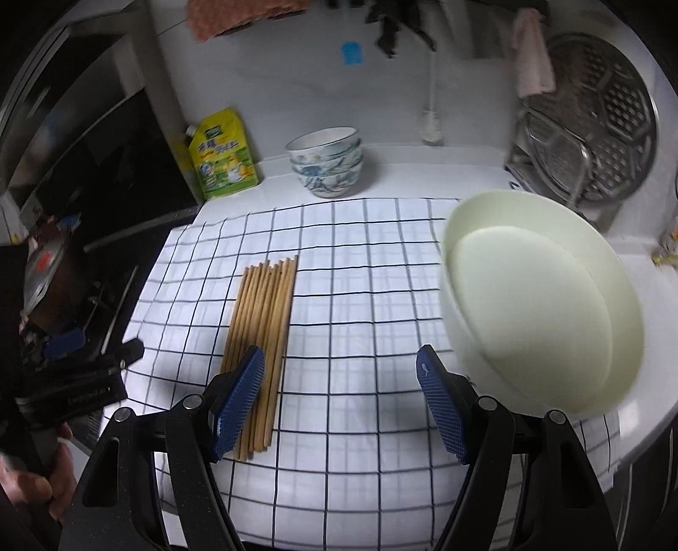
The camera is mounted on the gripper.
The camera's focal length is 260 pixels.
Guess how far the cream basin at (546, 305) is from the lens. 0.235 meters
Is the camera closer to the spot at (513, 339) than to the spot at (372, 139)? Return a boolean. True
Does the spot at (450, 248) fall at a range of less than 0.64 meters from the camera? Return a boolean. True
How far does the spot at (329, 176) lie from the point of view of this shot? 0.367 meters
Compute the depth of the spot at (212, 432) in camera coordinates. 0.066 meters
What is the distance between the camera and the spot at (134, 398)? 0.242 meters
Depth reading at the spot at (127, 312)? 0.339 meters
Can you measure the spot at (513, 339) to the spot at (134, 398)? 0.460 meters
